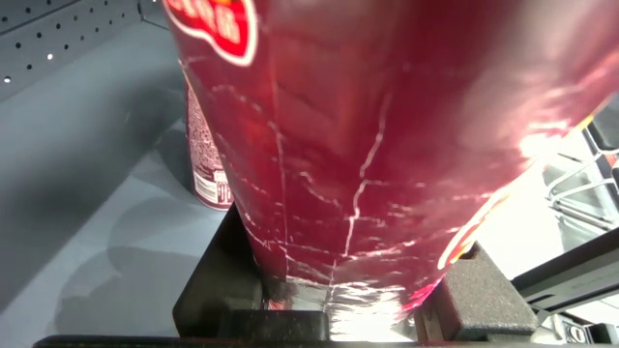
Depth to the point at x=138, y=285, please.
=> Close to 24.3 cm.
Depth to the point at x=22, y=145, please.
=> Close to 29.9 cm.
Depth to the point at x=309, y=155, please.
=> Close to 4.7 cm.
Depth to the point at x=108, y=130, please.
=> Close to 34.1 cm.
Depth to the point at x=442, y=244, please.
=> Close to 6.2 cm.
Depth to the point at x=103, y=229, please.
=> Close to 26.2 cm.
